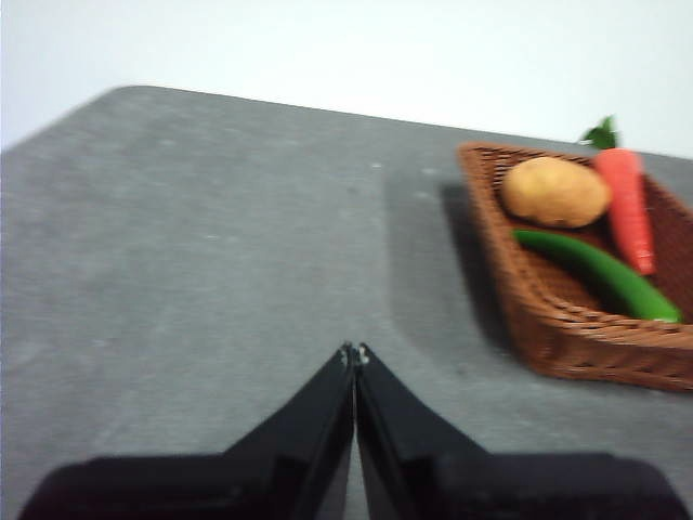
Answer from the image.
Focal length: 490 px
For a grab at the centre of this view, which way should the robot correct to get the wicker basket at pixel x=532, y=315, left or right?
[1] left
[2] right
[2]
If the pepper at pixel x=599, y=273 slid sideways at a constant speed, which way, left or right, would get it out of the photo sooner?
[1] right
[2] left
[1]
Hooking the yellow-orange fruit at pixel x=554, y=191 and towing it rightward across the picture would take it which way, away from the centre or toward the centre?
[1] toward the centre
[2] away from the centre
[2]
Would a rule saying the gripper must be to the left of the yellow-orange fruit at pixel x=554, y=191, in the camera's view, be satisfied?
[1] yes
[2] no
[1]
